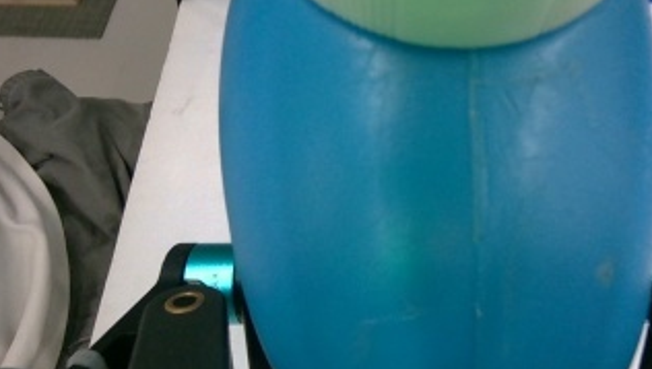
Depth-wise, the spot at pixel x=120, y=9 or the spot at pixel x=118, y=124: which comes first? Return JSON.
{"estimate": "spot at pixel x=118, y=124"}

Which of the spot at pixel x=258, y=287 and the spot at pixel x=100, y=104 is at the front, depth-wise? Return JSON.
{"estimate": "spot at pixel x=258, y=287"}

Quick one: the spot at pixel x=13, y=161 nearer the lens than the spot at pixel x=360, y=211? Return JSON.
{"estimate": false}

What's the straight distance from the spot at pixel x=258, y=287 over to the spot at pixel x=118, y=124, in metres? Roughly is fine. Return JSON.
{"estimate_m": 0.35}

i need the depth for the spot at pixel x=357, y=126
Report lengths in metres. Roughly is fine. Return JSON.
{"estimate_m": 0.05}

